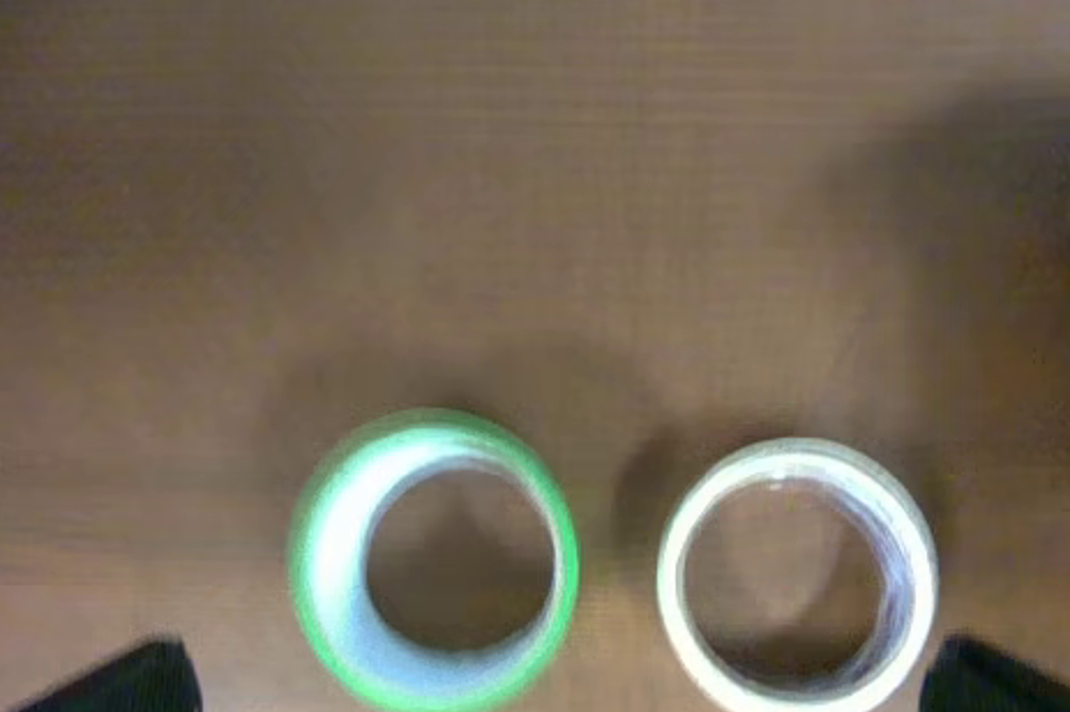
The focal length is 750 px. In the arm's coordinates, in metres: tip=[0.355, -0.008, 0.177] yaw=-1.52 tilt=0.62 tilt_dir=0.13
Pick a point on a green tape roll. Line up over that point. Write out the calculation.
Green tape roll: at (430, 685)
Where the gripper would land: (598, 584)
Offset right in the image ≈ -0.053 m
Offset up in the image ≈ -0.029 m
Image right, in the arm's axes = (cos(yaw), sin(yaw)) = (cos(-1.52), sin(-1.52)) = (0.051, -0.999)
Image up, in the arm's axes = (-sin(yaw), cos(yaw)) = (0.999, 0.051)
Move = offset right * image right + offset up * image up = -0.053 * (0.051, -0.999) + (-0.029) * (0.999, 0.051) = (-0.032, 0.051) m
Target = tip + move = (0.355, -0.008) + (-0.032, 0.051) = (0.323, 0.043) m
Distance to move = sqrt((-0.032)^2 + 0.051^2) = 0.060 m
Lined up before moving (within 0.02 m)? 0.060 >= 0.02, so no
